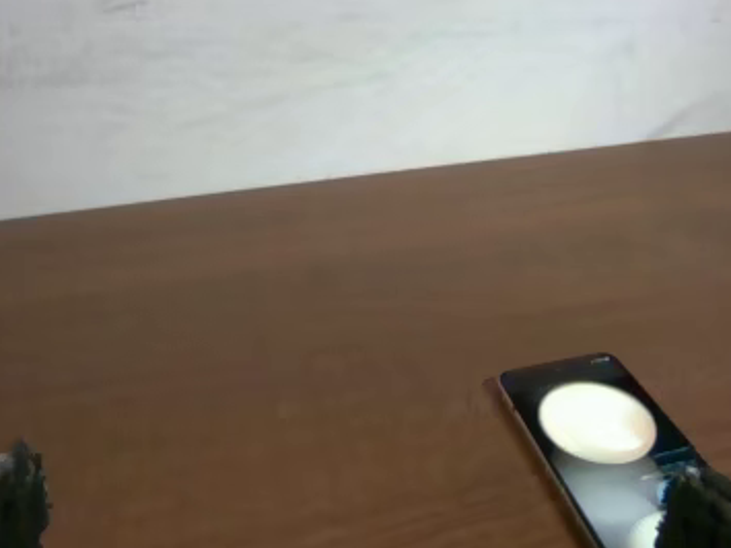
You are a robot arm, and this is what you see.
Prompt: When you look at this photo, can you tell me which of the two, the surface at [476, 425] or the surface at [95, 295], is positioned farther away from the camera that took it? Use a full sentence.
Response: Of the surface at [476, 425] and the surface at [95, 295], the more remote from the camera is the surface at [95, 295].

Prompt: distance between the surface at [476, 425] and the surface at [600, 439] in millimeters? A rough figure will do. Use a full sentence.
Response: The actual distance between the surface at [476, 425] and the surface at [600, 439] is close to 61 millimetres.

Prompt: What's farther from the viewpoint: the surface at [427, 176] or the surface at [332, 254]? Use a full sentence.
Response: Between the surface at [427, 176] and the surface at [332, 254], the more distant from the lens is the surface at [427, 176].

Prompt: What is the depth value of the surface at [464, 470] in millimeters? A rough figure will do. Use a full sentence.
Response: The surface at [464, 470] lies at roughly 321 millimetres from the camera.

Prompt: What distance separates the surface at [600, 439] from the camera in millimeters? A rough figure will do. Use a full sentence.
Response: Relative to the camera, the surface at [600, 439] sits at a depth of 324 millimetres.

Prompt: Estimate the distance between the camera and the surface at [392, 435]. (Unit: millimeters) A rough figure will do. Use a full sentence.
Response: Seen from the camera, the surface at [392, 435] lies at a depth of 343 millimetres.

